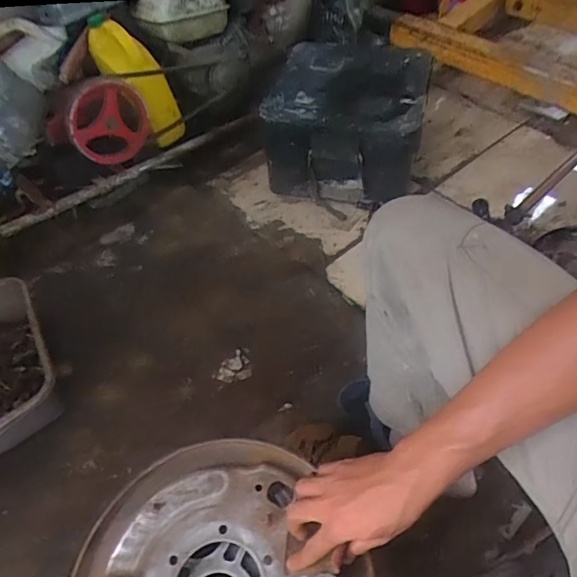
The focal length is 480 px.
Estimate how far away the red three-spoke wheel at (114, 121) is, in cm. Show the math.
Edge pixels: (108, 78), (108, 166)
Physical size ≈ 19.5 cm
Size in the image = 166 - 78 = 88 px
Depth = focal length × physical size / size in the image = 480 × 19.5 / 88 = 106.4 cm
